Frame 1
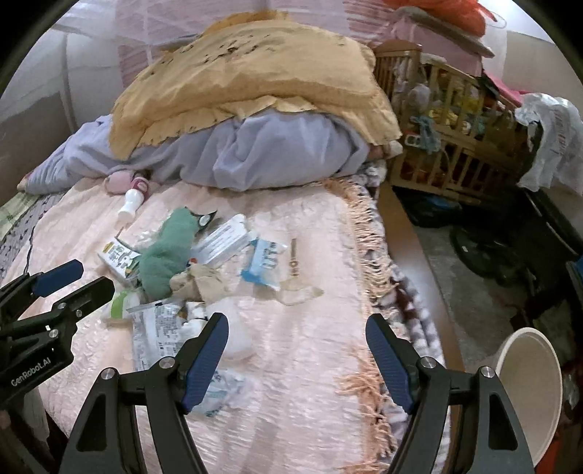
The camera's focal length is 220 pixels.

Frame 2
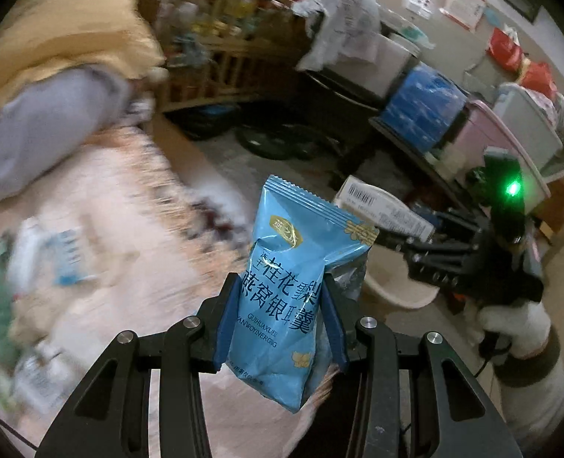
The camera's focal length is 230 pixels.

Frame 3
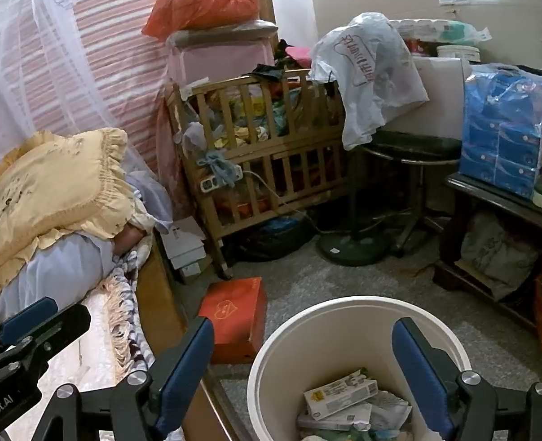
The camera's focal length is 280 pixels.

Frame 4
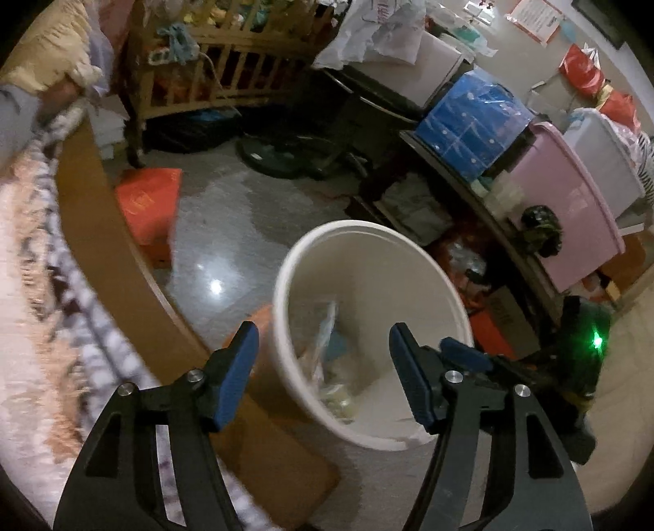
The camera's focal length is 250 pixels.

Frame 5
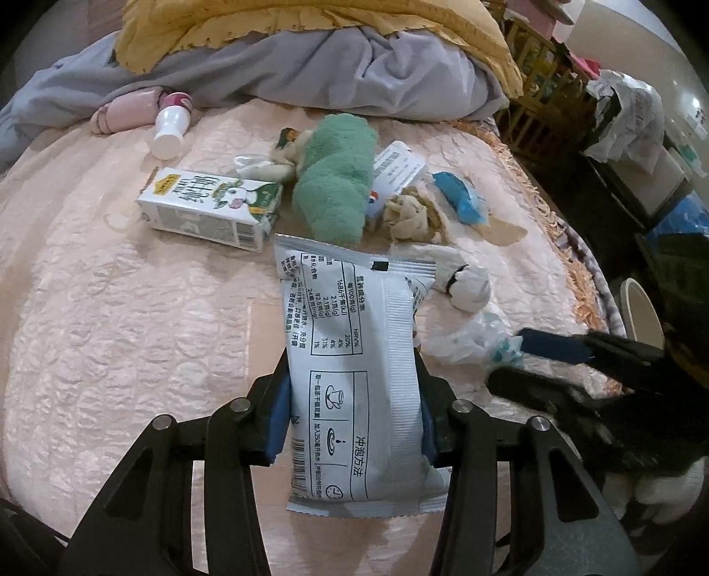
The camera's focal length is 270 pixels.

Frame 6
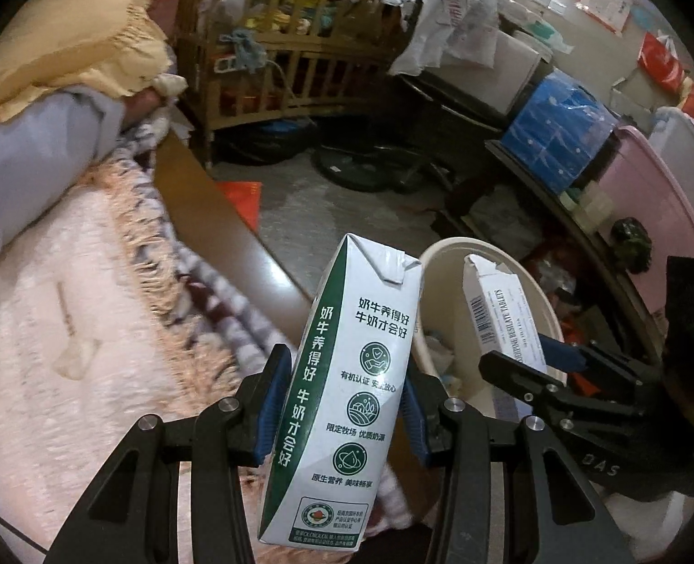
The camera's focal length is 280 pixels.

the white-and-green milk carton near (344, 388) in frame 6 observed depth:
0.084m
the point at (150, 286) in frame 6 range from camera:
0.186m
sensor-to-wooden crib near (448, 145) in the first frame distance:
0.711m
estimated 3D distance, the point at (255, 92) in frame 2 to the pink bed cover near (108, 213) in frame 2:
1.140m
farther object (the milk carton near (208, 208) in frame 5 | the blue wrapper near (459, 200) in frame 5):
the blue wrapper
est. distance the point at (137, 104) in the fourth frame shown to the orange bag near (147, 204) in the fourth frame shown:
0.408m
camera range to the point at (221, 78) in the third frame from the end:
0.695m
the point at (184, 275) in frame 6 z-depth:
0.196m
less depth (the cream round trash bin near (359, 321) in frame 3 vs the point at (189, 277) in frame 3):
the cream round trash bin near (359, 321) in frame 3
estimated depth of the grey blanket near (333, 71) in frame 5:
0.263m
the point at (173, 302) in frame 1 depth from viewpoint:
0.244m
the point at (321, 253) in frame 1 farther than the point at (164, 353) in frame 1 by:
0.110m
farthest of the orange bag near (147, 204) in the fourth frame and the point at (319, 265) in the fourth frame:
the orange bag near (147, 204) in the fourth frame
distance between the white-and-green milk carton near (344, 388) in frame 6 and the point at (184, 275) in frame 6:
0.174m
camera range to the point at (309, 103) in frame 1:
0.299m
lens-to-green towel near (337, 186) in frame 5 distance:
0.176m
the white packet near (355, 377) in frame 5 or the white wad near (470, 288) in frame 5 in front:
the white packet
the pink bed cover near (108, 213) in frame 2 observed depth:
0.212m
